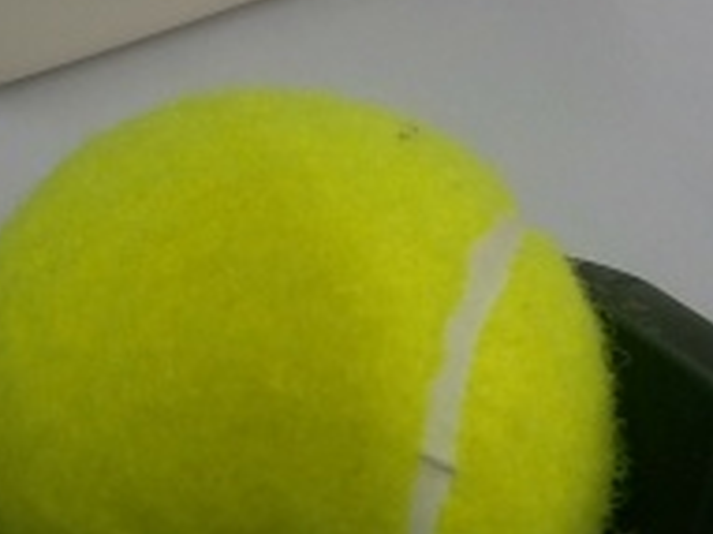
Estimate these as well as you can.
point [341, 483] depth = 6.2 cm
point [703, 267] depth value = 26.0 cm
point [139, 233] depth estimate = 6.7 cm
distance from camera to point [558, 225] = 25.8 cm
